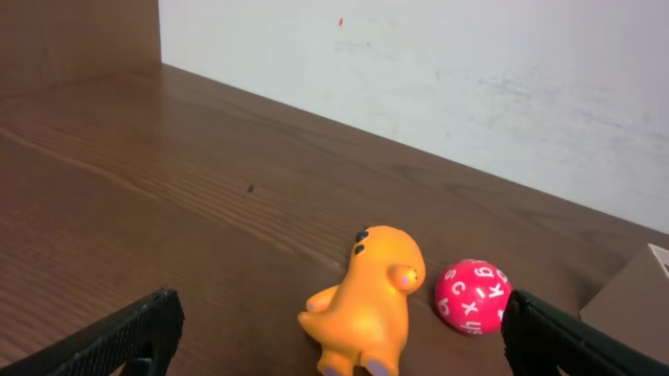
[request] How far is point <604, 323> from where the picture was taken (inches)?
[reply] That's 11.6 in.
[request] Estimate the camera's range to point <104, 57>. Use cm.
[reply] Its depth is about 56.3 cm.
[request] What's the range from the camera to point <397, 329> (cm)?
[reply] I'd estimate 23.0 cm.
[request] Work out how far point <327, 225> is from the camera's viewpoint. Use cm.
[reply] Looks like 38.7 cm.
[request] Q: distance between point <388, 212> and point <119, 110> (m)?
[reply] Best guess: 0.417 m.
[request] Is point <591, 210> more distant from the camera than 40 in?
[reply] nope
